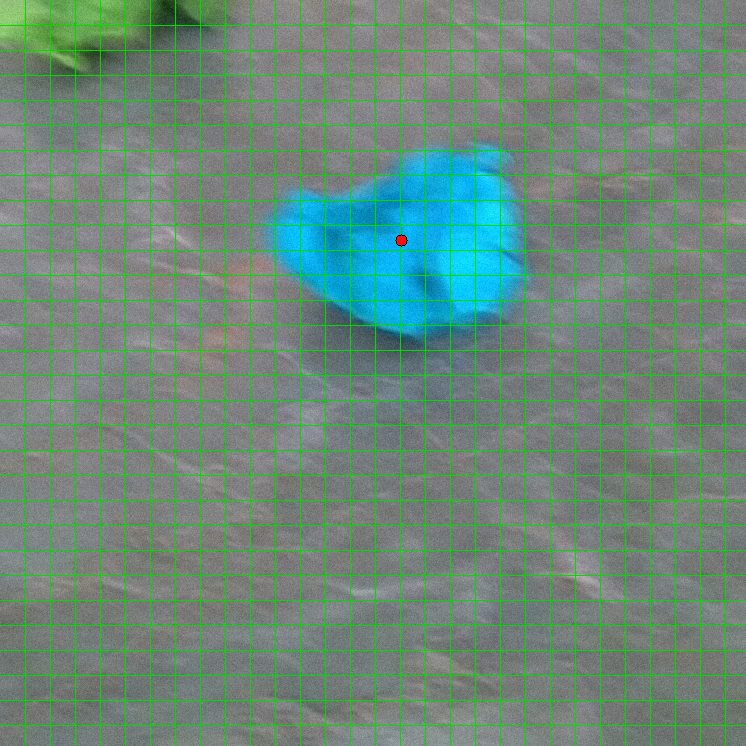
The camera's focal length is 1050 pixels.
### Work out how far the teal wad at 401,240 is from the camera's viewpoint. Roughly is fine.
approx. 18 cm

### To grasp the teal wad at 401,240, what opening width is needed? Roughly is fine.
approx. 3 cm

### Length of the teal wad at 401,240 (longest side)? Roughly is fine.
approx. 4 cm

